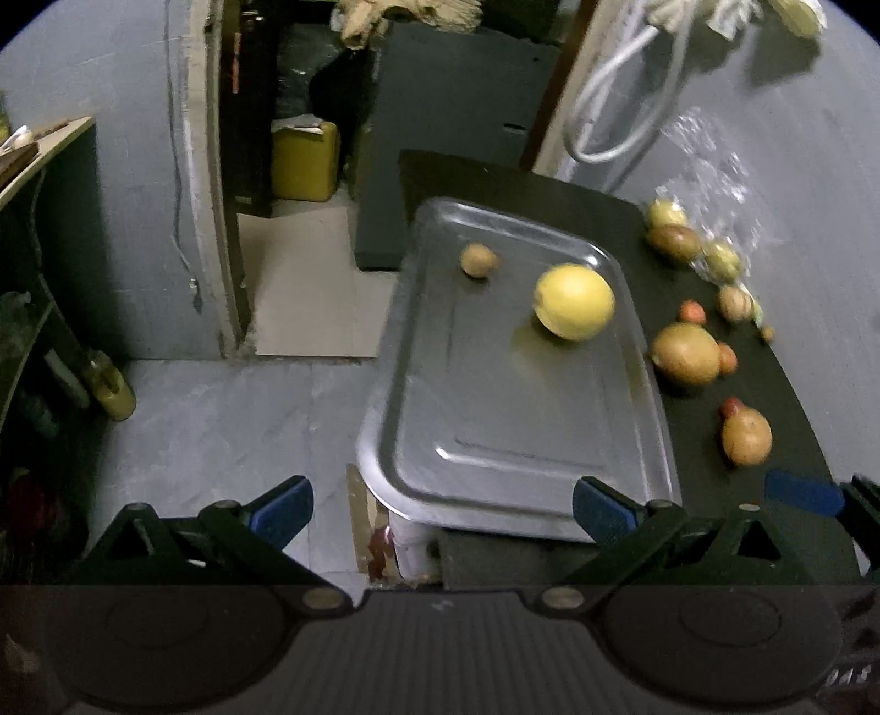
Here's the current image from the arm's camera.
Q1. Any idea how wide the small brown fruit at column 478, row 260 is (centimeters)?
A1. 3.0 centimeters

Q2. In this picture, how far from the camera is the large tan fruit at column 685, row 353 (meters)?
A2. 0.278 meters

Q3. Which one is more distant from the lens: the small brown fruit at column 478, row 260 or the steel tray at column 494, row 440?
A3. the small brown fruit

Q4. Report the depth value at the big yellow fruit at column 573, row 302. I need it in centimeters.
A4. 27.4 centimeters

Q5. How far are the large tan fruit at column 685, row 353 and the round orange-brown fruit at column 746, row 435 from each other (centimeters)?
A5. 8.6 centimeters

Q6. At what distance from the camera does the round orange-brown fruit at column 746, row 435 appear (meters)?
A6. 0.257 meters

